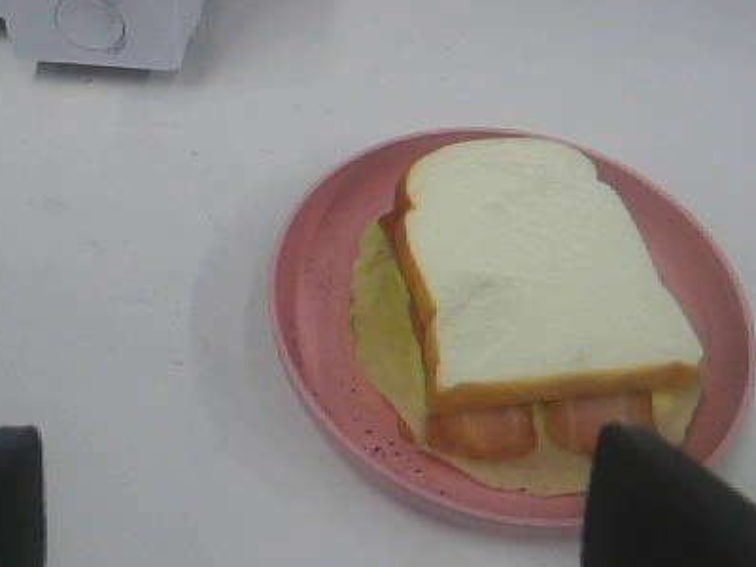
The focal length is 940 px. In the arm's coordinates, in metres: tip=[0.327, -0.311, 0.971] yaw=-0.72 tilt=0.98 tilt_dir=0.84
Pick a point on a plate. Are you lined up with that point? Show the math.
Plate: at (316, 327)
Spot straight below the gripper: below the picture
Gap right in the picture ≈ 0.010 m
Gap up in the picture ≈ 0.172 m
Picture right, in the arm's axes = (cos(yaw), sin(yaw)) = (cos(-0.72), sin(-0.72)) = (0.752, -0.659)
Picture up, in the arm's axes = (-sin(yaw), cos(yaw)) = (0.659, 0.752)
Move = gap right · picture right + gap up · picture up = 0.010 · (0.752, -0.659) + 0.172 · (0.659, 0.752) = (0.121, 0.123) m
Goal = tip + move = (0.327, -0.311) + (0.121, 0.123) = (0.448, -0.188) m
Length of the move = √(0.121² + 0.123²) = 0.173 m
Lined up (within 0.02 m)? 0.173 ≥ 0.02, so no
